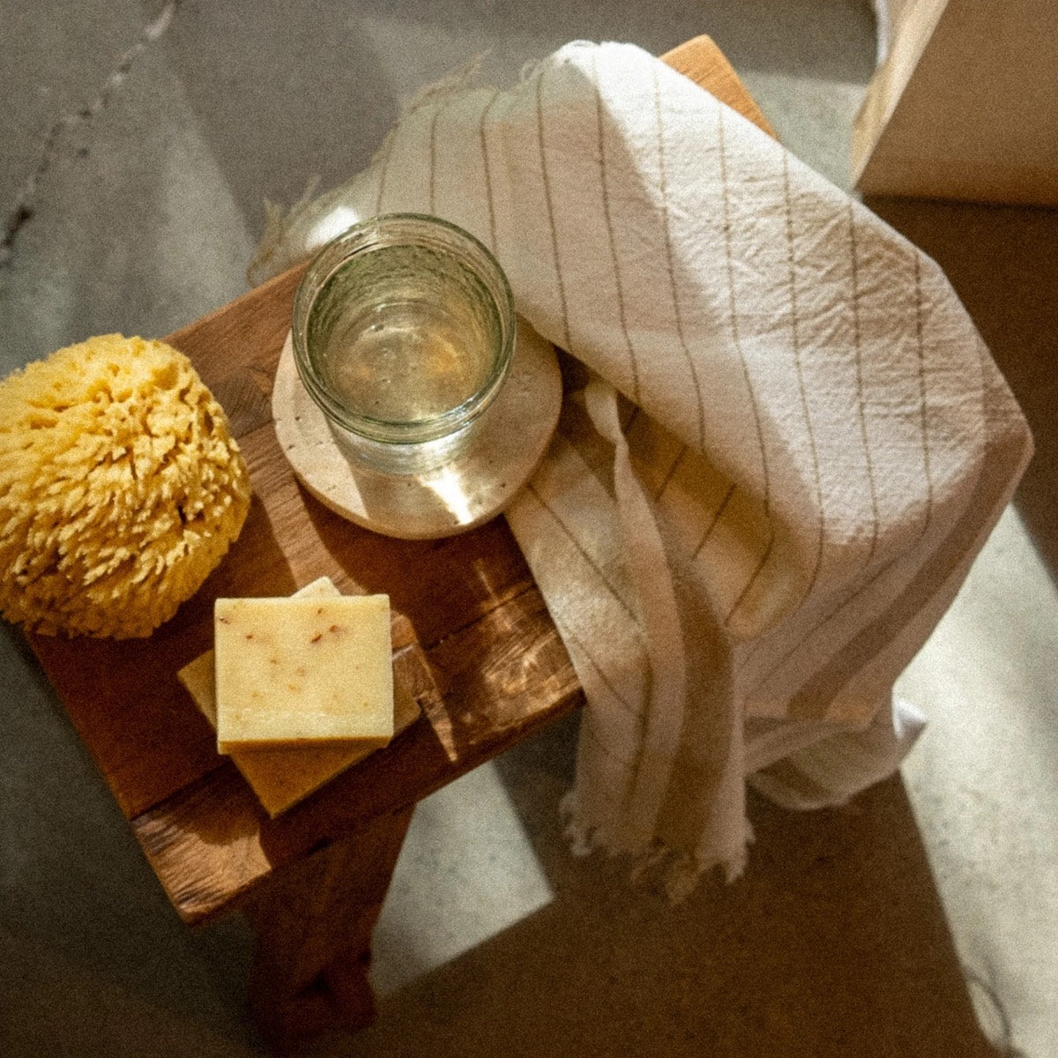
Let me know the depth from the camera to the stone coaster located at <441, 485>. 68 centimetres
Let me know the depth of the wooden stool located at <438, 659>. 68 centimetres
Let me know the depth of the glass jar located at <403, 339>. 69 centimetres
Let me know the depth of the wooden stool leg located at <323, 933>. 79 centimetres
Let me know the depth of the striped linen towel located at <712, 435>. 66 centimetres
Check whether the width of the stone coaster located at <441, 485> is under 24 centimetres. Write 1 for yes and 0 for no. 1
